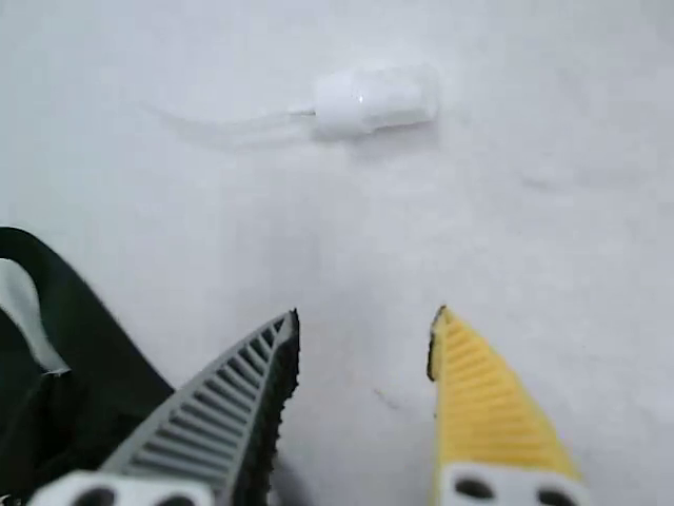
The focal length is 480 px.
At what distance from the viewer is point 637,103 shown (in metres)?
0.14

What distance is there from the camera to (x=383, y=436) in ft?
0.71

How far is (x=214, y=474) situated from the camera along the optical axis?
81 millimetres

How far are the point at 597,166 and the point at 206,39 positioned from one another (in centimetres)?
15.9

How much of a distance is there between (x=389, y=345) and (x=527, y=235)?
7.3cm

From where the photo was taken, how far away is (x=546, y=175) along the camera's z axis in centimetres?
15.6

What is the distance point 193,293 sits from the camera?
24.8 centimetres

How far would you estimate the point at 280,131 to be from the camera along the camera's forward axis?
19.9cm

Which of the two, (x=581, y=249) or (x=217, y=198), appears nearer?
(x=581, y=249)

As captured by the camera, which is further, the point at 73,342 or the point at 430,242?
the point at 73,342

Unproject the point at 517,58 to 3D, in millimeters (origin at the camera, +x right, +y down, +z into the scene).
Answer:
(60, -60, 151)

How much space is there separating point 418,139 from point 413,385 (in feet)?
0.33

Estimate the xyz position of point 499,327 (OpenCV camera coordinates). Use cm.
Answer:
(6.4, 2.9, 17.8)

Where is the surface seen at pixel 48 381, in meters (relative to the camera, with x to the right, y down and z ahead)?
(-0.163, 0.077, 0.282)

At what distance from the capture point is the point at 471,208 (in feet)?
0.56

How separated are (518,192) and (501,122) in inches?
0.94

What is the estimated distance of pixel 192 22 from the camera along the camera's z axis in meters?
0.20

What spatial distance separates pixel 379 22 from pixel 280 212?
0.09 metres

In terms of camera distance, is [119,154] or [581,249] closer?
[581,249]

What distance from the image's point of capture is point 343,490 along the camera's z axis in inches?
9.45

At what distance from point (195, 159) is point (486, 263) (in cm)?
13.8
